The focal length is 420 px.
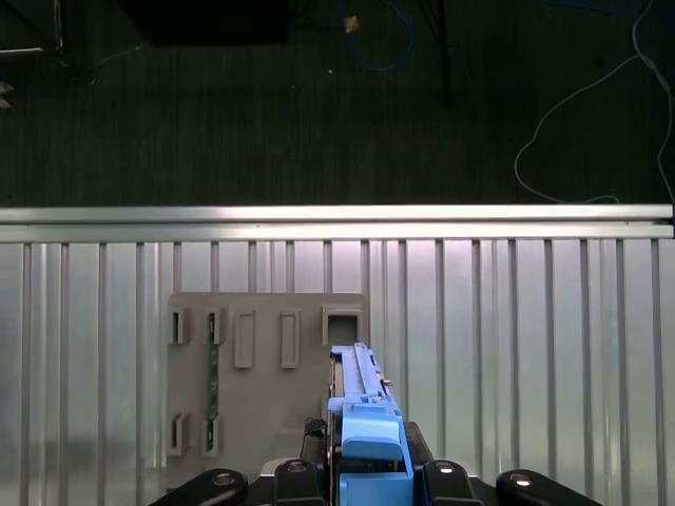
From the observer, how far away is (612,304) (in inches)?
17.71

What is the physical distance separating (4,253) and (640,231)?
68.2 cm

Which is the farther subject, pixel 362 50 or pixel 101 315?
pixel 362 50

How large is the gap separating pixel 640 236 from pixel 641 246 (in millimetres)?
10

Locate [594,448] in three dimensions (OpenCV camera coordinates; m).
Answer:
(0.275, 0.204, 0.443)

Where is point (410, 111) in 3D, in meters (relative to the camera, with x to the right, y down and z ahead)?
(0.224, -0.454, 1.284)

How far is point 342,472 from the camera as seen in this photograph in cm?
12.1

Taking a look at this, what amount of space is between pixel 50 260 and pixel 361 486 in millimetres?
450

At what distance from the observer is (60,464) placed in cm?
43.2

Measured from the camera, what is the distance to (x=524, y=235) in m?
0.45

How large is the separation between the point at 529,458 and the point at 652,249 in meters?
0.26

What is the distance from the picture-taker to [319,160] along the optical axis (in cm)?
127.6

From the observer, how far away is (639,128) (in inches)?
51.38

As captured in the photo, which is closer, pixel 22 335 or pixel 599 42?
pixel 22 335

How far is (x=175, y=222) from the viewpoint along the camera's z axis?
439 mm

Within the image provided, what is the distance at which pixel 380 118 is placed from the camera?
128.1 cm

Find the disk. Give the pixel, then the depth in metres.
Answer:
(364,406), 0.137 metres

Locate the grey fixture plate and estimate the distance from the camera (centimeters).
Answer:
(264, 380), 42.6 centimeters
